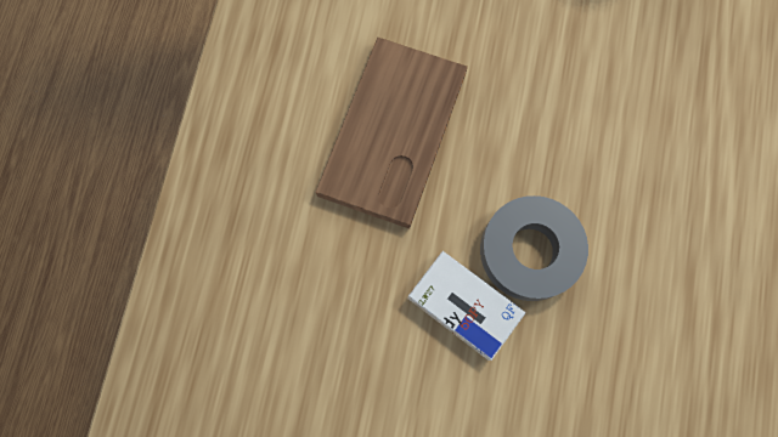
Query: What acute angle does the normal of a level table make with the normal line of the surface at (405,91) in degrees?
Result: 0
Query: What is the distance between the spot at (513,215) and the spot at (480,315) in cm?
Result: 7.2
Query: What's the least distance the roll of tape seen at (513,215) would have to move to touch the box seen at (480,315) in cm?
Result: 0.5
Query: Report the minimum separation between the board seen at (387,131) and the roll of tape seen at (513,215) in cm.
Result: 5.0
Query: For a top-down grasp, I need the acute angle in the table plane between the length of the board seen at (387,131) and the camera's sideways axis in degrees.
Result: 70
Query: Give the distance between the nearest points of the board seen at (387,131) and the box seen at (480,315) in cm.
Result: 2.9
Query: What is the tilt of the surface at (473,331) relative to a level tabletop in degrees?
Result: 0
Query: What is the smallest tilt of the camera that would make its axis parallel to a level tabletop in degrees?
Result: 77
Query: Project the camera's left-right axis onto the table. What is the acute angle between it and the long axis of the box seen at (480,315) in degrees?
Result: 38
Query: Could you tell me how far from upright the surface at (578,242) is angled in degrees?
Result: 90
